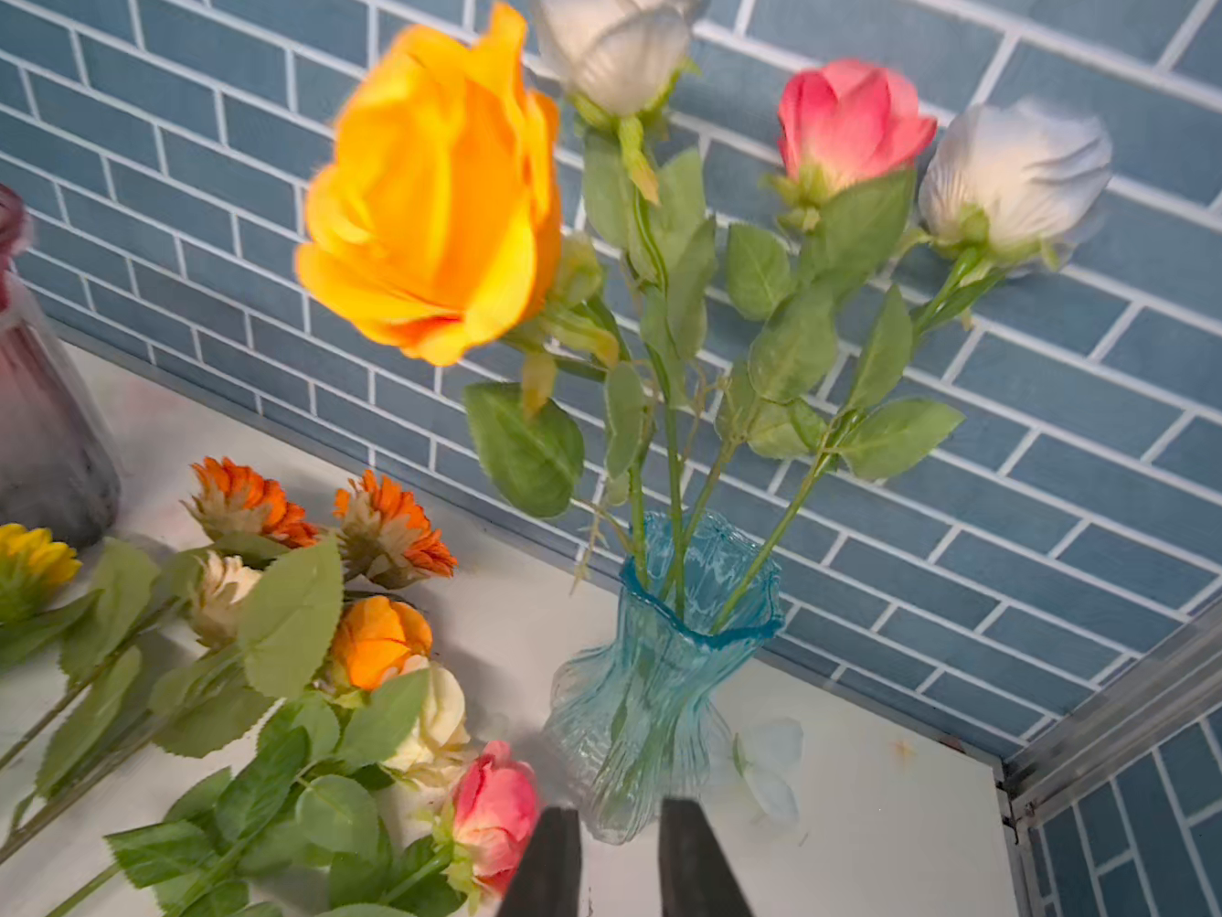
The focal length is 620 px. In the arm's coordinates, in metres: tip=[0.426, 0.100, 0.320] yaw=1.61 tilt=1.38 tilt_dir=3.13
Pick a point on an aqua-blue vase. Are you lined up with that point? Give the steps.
Aqua-blue vase: at (657, 697)
Where the gripper would land if lowered vertically: below the image
Offset right in the image ≈ 0.069 m
Offset up in the image ≈ 0.138 m
Image right, in the arm's axes = (cos(yaw), sin(yaw)) = (cos(1.61), sin(1.61)) = (-0.039, 0.999)
Image up, in the arm's axes = (-sin(yaw), cos(yaw)) = (-0.999, -0.039)
Move = offset right × image right + offset up × image up = 0.069 × (-0.039, 0.999) + 0.138 × (-0.999, -0.039) = (-0.141, 0.064) m
Goal = tip + move = (0.426, 0.100) + (-0.141, 0.064) = (0.285, 0.164) m
Length of the move = √((-0.141)² + 0.064²) = 0.155 m
Lined up (within 0.02 m)? 0.155 ≥ 0.02, so no
